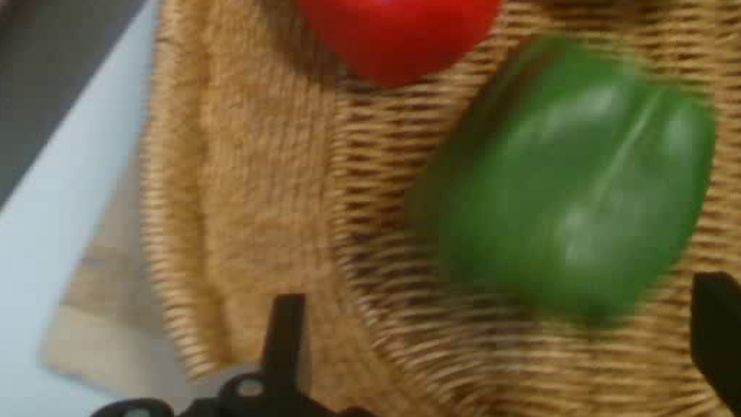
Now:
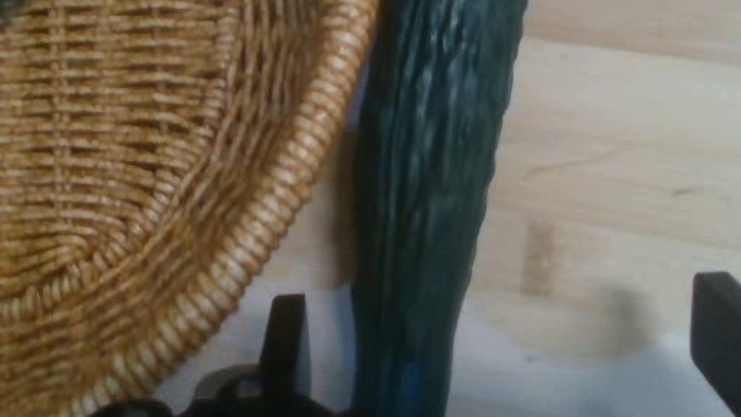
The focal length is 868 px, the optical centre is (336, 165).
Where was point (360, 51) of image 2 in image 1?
out of view
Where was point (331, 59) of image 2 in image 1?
out of view
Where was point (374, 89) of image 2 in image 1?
out of view
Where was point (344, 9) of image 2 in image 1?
out of view
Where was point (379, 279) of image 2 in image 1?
out of view
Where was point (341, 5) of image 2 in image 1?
out of view
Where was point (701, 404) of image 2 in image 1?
out of view
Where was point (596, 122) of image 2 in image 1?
out of view
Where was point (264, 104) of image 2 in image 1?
out of view
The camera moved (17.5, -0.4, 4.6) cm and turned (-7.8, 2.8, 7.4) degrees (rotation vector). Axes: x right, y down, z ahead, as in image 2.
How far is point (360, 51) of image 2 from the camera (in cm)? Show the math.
Match in image 1: out of view, so can't triangulate
Depth ≈ 16.4 cm
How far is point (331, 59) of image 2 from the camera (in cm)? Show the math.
Match in image 1: out of view, so can't triangulate
Depth ≈ 16.2 cm
